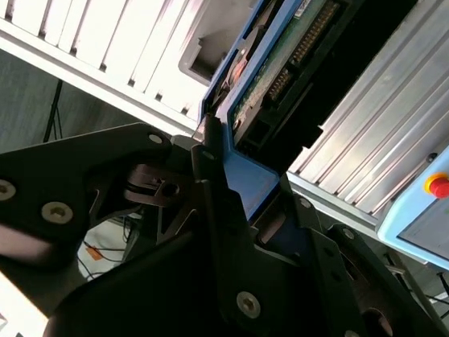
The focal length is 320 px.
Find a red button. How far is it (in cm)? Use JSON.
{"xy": [442, 186], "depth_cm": 43.8}
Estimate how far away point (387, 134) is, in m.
0.462
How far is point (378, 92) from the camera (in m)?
0.429
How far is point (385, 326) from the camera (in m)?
0.099
